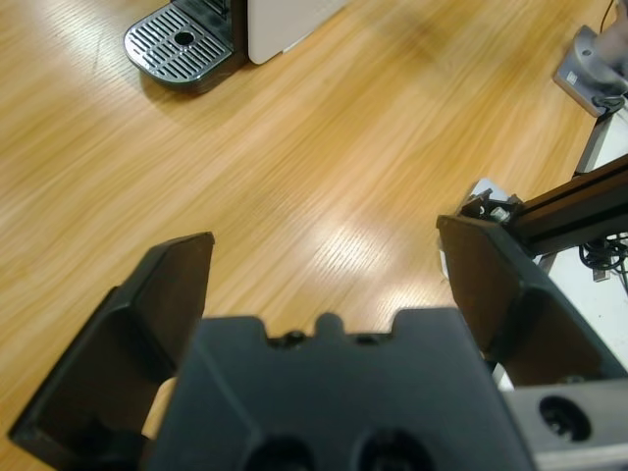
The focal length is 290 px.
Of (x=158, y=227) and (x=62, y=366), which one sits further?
(x=158, y=227)

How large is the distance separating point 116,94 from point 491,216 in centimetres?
39.2

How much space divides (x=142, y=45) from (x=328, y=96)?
18.7cm

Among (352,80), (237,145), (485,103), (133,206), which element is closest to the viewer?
(133,206)

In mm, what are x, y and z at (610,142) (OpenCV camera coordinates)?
(441, -170, 430)

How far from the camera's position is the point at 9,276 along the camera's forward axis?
0.732ft

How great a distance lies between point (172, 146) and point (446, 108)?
0.329m

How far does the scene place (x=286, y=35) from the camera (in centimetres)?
31.4

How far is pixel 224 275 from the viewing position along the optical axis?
26.2cm

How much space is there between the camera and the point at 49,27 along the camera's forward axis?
276mm

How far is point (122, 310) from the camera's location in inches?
2.80

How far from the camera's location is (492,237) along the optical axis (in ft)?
0.289

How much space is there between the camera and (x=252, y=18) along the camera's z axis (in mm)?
261

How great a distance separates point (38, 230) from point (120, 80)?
161mm

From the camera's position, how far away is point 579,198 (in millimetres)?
232

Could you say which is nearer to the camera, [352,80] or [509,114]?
[352,80]

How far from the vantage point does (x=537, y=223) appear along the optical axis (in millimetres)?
267

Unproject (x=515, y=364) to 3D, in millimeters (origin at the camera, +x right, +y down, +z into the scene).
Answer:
(55, 31, 81)

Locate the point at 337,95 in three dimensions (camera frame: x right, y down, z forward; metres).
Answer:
(0.019, -0.184, 0.337)

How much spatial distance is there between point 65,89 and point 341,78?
0.926 ft

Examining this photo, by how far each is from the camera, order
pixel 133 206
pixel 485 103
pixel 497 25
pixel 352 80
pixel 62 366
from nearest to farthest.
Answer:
pixel 62 366
pixel 133 206
pixel 352 80
pixel 485 103
pixel 497 25

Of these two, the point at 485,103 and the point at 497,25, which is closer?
the point at 485,103

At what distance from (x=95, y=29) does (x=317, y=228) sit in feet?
0.999
